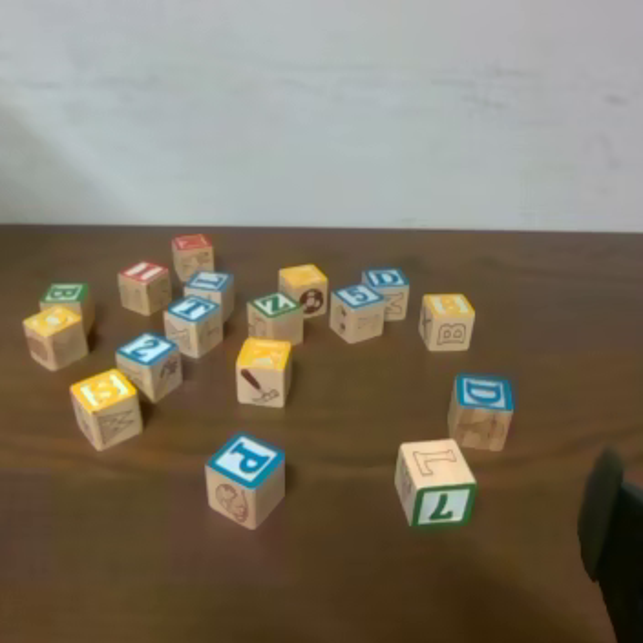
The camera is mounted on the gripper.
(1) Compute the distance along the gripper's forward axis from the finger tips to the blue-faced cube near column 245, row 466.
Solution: 6.4 in
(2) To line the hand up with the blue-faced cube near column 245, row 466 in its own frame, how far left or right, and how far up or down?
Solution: 0.7 in left, 4.3 in down
